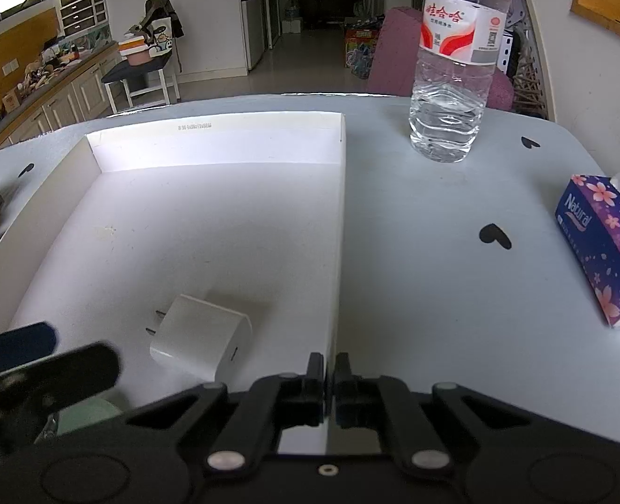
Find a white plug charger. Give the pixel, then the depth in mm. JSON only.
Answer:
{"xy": [204, 336], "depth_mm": 166}

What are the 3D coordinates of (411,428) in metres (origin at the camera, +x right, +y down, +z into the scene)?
(0.020, 0.035, 0.061)

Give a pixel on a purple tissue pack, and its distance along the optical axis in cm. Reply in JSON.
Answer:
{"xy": [618, 249], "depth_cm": 16.5}

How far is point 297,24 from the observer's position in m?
3.273

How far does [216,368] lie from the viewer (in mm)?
155

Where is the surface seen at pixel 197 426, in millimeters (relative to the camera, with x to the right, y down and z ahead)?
(-25, 37, 65)

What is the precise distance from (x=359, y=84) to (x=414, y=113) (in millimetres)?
2203

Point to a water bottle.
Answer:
(456, 57)

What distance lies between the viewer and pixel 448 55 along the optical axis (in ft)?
0.741

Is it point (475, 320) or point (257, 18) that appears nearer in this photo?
point (475, 320)

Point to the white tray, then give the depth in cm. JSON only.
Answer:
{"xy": [212, 146], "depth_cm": 30.0}

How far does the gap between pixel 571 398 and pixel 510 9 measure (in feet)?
2.415

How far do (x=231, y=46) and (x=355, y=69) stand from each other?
0.947 meters

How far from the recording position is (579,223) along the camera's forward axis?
0.209 metres

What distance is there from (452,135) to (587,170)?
0.643 ft

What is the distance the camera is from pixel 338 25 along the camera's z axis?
11.313 feet

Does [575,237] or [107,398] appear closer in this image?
[107,398]

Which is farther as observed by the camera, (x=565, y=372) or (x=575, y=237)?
(x=575, y=237)

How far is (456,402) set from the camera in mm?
72

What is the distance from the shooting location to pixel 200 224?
0.258 m

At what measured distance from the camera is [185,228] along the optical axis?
0.256 meters
